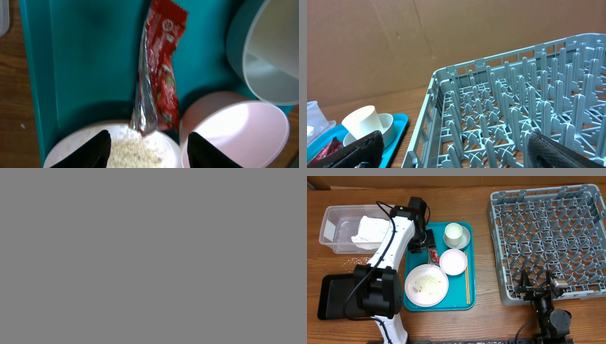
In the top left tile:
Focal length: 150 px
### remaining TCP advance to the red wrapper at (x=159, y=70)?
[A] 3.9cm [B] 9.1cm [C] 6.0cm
[C]

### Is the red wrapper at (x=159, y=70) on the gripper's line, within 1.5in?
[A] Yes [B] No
[A]

